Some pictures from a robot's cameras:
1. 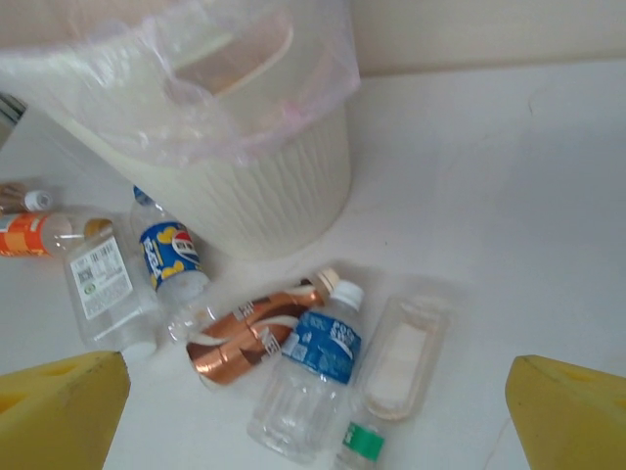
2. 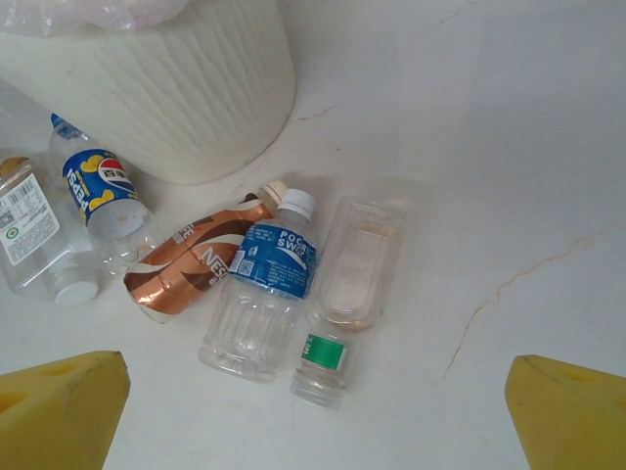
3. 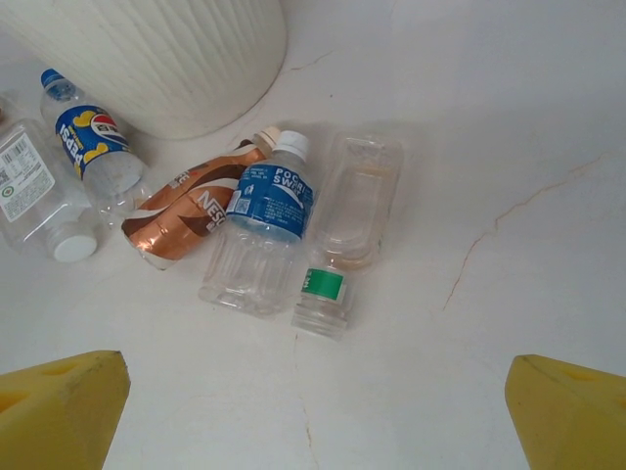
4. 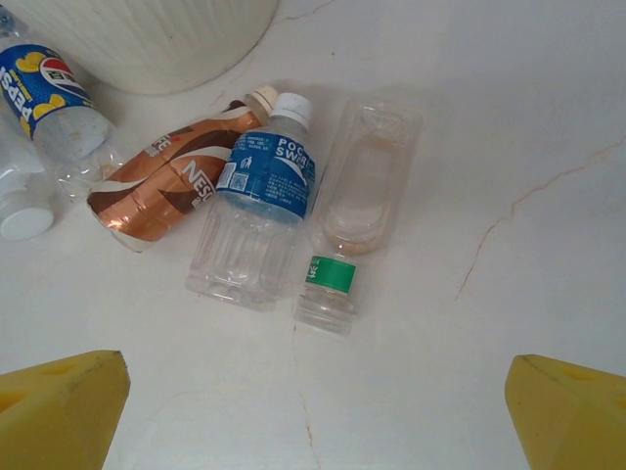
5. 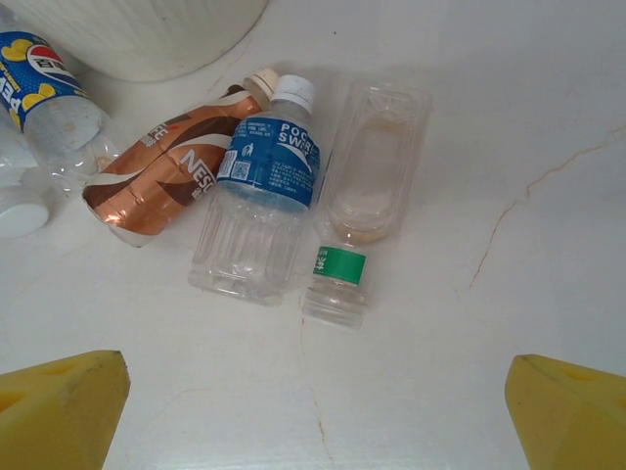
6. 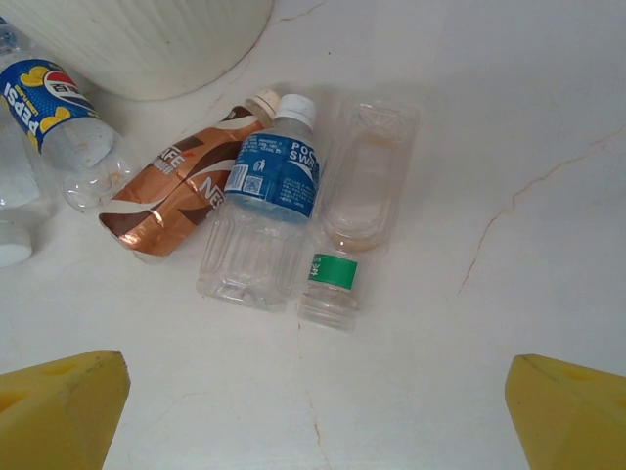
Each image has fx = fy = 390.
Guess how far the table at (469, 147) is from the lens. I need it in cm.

30.6 cm

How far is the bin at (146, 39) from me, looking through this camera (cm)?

27.5 cm

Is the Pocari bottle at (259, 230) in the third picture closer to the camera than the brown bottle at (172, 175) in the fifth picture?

no

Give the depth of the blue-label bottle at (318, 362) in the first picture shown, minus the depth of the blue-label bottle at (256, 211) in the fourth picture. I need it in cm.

6.5 cm

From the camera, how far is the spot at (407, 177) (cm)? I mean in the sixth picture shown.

30.8 cm

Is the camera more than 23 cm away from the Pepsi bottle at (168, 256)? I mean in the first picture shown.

yes

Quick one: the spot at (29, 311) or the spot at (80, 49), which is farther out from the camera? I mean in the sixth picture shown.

the spot at (29, 311)

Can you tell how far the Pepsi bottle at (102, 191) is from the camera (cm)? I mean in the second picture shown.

36.3 cm

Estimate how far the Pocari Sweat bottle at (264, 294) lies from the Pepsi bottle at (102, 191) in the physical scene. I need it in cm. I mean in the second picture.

19.5 cm

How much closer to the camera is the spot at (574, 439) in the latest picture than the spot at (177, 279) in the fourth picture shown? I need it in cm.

23.7 cm

